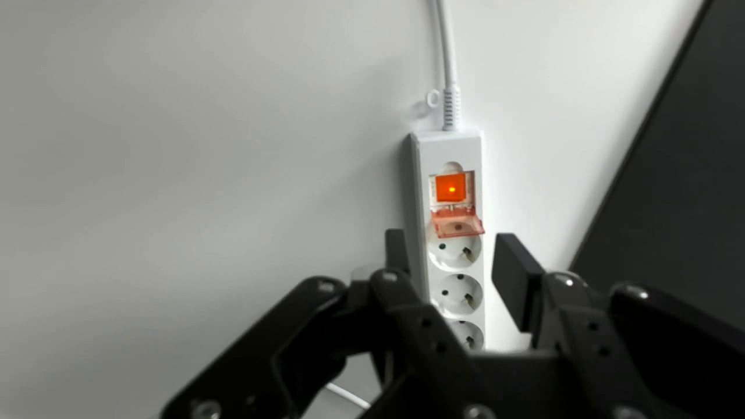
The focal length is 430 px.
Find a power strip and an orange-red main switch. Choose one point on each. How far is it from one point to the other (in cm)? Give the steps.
Power strip: at (446, 149), depth ≈ 30.8 cm
Orange-red main switch: at (449, 182), depth ≈ 32.4 cm
Difference in the image plane ≈ 2.3 cm
Depth difference = 32.4 − 30.8 = 1.6 cm
Total distance = √(difference in the image plane² + depth difference²) = √(2.3² + 1.6²) = 2.8 cm
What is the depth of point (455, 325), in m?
0.36
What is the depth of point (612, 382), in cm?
7.6
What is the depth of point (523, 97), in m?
0.33
